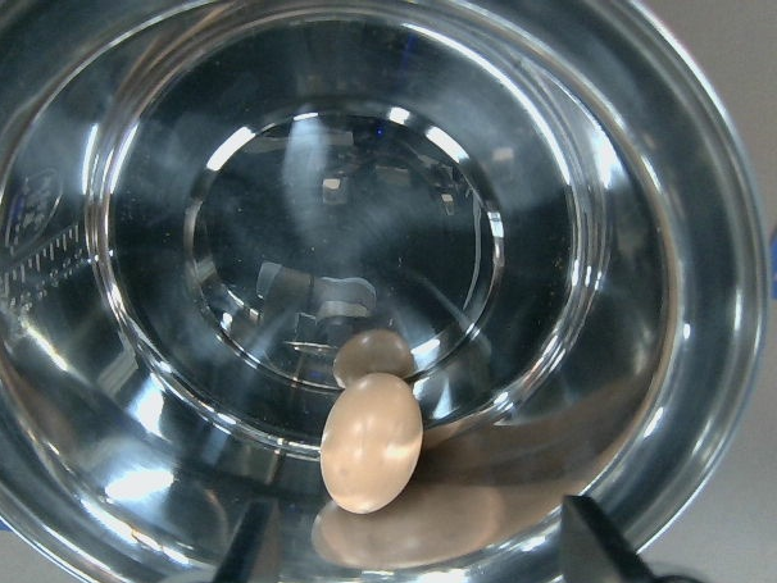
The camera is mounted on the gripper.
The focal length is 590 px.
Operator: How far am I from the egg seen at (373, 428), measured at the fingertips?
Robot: around 8.7 centimeters
